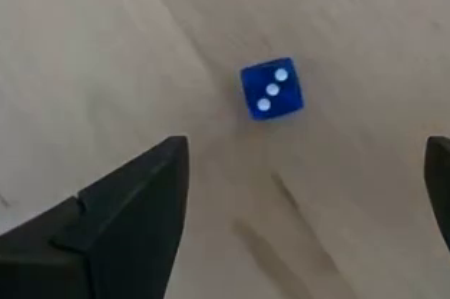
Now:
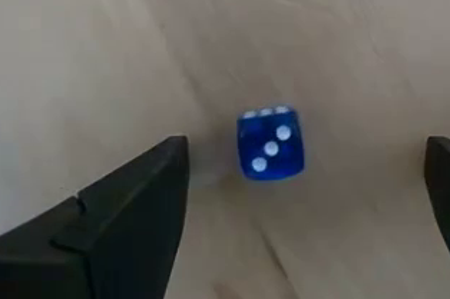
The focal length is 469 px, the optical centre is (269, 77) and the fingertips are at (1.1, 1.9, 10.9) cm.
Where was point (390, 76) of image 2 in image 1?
[368, 20]
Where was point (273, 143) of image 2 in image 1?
[273, 85]
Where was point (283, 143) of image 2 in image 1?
[282, 84]
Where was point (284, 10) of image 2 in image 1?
out of view
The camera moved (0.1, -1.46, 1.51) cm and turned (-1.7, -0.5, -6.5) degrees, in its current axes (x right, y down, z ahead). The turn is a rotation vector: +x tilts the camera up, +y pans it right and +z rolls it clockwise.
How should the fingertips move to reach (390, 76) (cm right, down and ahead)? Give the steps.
Match in image 1: (368, 20)
Lens distortion: small
Without the rotation = (368, 20) rotated by (1.7, 0.5, 6.5) degrees = (379, 18)
Shift in y = 18 - 76 = -58 px
Pixels from centre = 18 - 77 = -59 px
Depth = (focal length * move down - pixels from centre * move ahead) / shift = (469 * (-1.46) - (-59) * 1.51) / (-58) = (-684.74 - (-89.09)) / (-58) = -595.65 / (-58) = 10.3 cm
Right of the camera = (x - centre x) * depth / focal length = (390 - 269) * 10.3 / 469 = 2.7 cm
Down from the camera = (y - centre y) * depth / focal length = (76 - 77) * 10.3 / 469 = 0.0 cm
From the fingertips = (right, down, depth) - fingertips = (2.7, 0.0, 10.3) - (1.1, 1.9, 10.9) = (1.6, -1.9, -0.6) cm
Between the fingers? no
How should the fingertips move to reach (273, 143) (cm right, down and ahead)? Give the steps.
Match in image 1: (273, 85)
Lens distortion: small
Without the rotation = (273, 85) rotated by (1.7, 0.5, 6.5) degrees = (277, 72)
Shift in y = 72 - 143 = -71 px
Pixels from centre = 72 - 77 = -5 px
Depth = (focal length * move down - pixels from centre * move ahead) / shift = (469 * (-1.46) - (-5) * 1.51) / (-71) = (-684.74 - (-7.55)) / (-71) = -677.19 / (-71) = 9.5 cm
Right of the camera = (x - centre x) * depth / focal length = (273 - 269) * 9.5 / 469 = 0.1 cm
Down from the camera = (y - centre y) * depth / focal length = (143 - 77) * 9.5 / 469 = 1.3 cm
From the fingertips = (right, down, depth) - fingertips = (0.1, 1.3, 9.5) - (1.1, 1.9, 10.9) = (-1.0, -0.6, -1.4) cm
Between the fingers? yes
